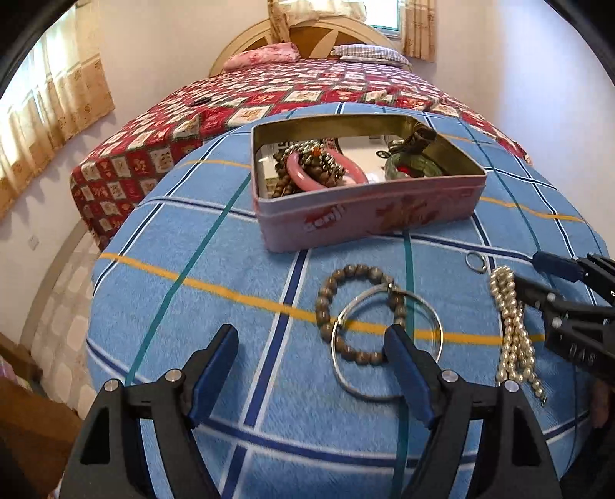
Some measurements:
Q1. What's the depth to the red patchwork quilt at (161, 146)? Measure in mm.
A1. 461 millimetres.

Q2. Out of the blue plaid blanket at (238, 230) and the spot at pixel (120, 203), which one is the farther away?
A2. The spot at pixel (120, 203).

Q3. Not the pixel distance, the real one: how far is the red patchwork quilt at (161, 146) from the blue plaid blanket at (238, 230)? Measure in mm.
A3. 505 millimetres.

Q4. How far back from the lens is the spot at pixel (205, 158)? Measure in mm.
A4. 256 millimetres.

